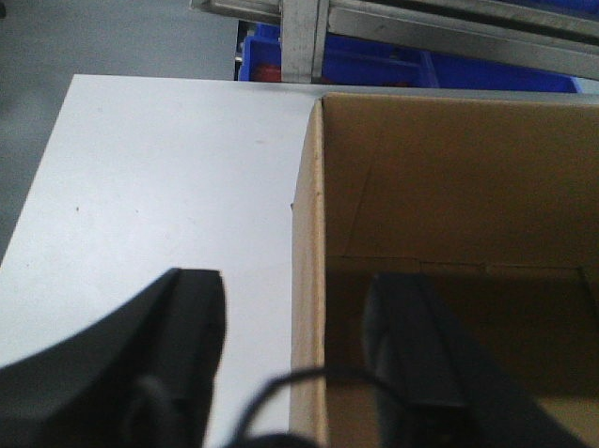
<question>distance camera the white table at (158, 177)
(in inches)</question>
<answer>23.2</answer>
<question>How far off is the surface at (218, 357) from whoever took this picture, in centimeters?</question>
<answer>10.6</answer>
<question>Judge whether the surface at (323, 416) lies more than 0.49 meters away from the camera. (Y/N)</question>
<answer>N.</answer>
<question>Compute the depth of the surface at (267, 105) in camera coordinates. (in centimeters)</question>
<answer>68.0</answer>
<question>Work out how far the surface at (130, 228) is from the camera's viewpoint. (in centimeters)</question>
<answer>54.6</answer>
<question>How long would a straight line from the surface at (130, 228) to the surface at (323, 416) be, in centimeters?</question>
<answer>40.3</answer>
